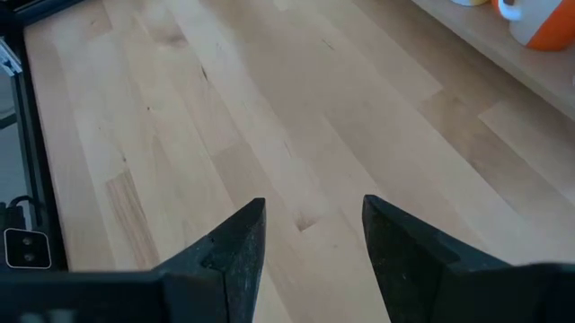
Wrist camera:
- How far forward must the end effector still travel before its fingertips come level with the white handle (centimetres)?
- approximately 21.6 cm
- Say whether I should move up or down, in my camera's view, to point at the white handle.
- up
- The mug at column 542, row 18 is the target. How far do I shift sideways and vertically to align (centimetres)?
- 22.2 cm to the right, then 8.6 cm up
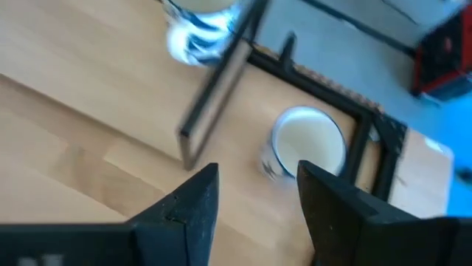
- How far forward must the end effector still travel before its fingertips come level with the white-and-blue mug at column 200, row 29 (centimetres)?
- approximately 20.5 cm
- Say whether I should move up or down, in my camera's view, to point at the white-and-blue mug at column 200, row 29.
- up
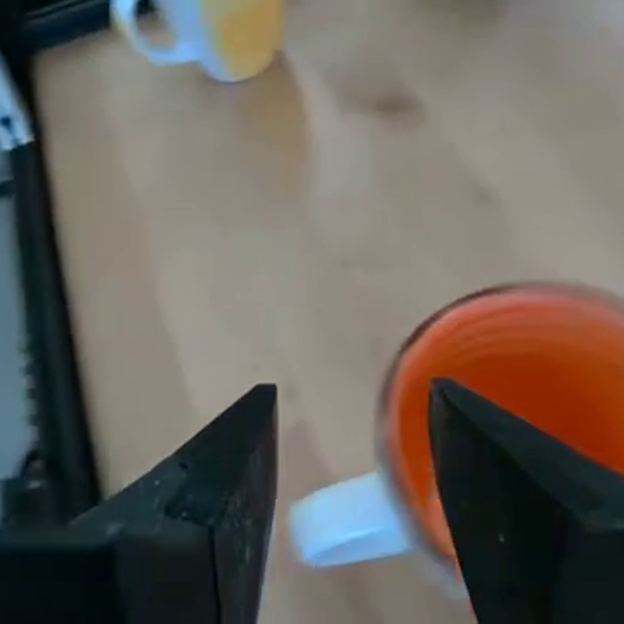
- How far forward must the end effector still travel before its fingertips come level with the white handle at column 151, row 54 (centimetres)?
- approximately 29.2 cm
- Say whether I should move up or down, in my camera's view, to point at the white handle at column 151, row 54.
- up
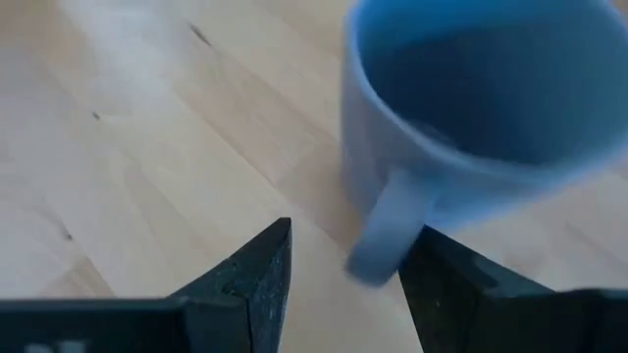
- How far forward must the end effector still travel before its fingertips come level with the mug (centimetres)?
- approximately 4.5 cm
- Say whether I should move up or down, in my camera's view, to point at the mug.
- up
